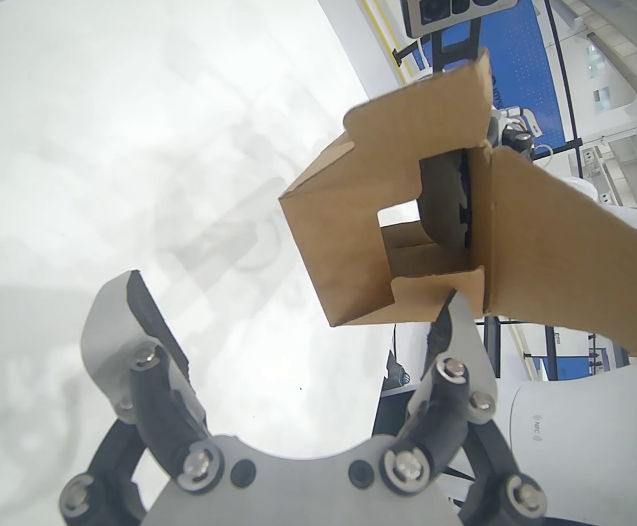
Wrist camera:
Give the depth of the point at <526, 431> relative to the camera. 408 mm.
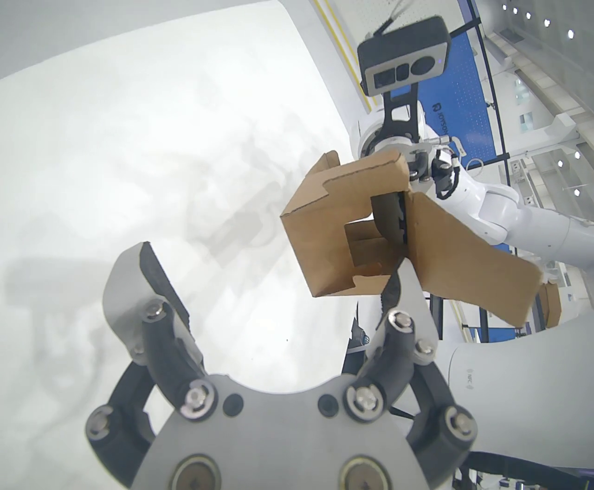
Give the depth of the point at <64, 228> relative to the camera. 167 mm.
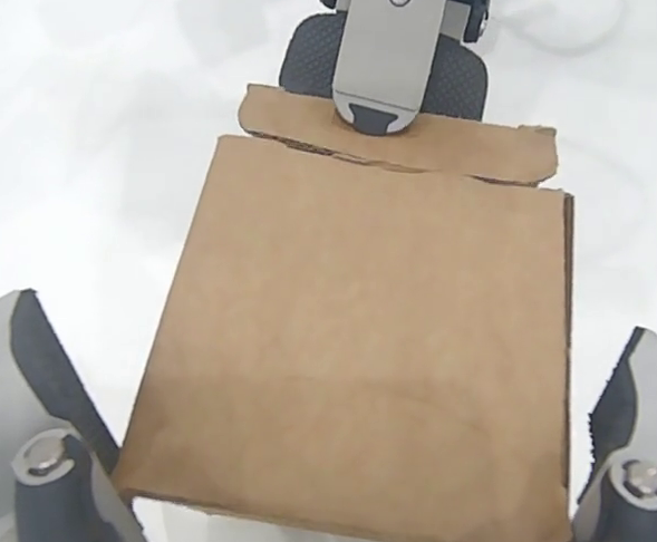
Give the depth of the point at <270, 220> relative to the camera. 126 mm.
